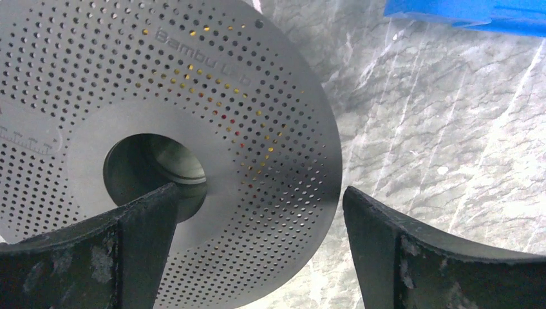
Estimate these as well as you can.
If I flick the grey perforated spool located at (185,71) sideways toward whichever left-or-right border of the image is closest, does it go right or left?

left

Would the centre of the photo get closer to the grey perforated spool located at (185,71) if the grey perforated spool located at (185,71) were nudged slightly rightward?

yes

